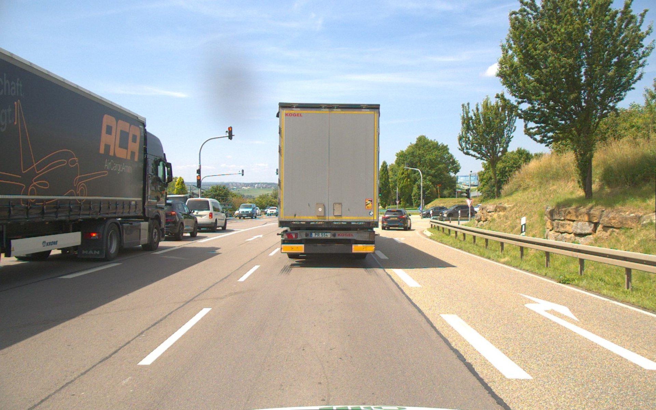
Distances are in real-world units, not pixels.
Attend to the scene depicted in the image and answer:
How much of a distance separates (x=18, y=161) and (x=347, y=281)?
650 centimetres

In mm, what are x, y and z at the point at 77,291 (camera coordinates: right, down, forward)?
(-4416, 1484, 9505)

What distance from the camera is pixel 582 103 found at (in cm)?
1799

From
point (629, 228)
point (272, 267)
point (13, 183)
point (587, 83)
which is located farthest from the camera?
point (587, 83)

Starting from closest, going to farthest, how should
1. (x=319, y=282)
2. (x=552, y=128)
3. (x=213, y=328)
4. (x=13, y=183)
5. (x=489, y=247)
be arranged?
(x=213, y=328), (x=13, y=183), (x=319, y=282), (x=552, y=128), (x=489, y=247)

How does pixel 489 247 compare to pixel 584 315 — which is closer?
pixel 584 315

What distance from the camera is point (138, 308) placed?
825cm

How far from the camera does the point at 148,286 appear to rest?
10398 mm

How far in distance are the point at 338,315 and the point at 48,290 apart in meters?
5.41

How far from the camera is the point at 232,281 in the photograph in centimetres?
1131

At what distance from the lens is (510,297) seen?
971 centimetres

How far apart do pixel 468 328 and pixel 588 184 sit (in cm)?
1404

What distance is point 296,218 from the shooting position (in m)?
13.7

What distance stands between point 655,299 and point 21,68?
11.7m

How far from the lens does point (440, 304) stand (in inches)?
348

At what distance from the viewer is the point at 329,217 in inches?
540

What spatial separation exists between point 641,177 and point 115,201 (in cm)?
1663

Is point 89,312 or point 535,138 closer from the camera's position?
point 89,312

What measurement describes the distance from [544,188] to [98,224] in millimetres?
19993

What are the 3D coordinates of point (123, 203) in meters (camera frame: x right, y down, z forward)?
(-5.77, 0.05, 15.18)

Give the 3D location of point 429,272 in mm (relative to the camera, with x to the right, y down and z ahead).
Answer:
(2312, 1630, 13235)

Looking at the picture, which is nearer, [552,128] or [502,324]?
[502,324]

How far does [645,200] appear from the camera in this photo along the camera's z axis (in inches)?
663
